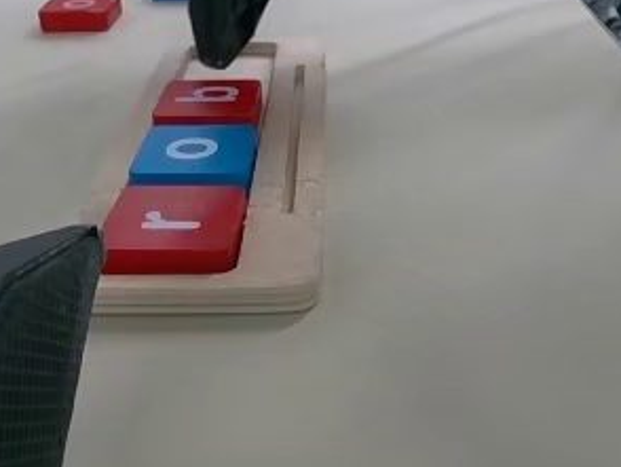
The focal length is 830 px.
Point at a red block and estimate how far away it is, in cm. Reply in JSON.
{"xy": [81, 9], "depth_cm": 35.9}
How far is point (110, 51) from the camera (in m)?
0.334
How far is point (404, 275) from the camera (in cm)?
19.8
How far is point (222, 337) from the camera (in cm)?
17.9
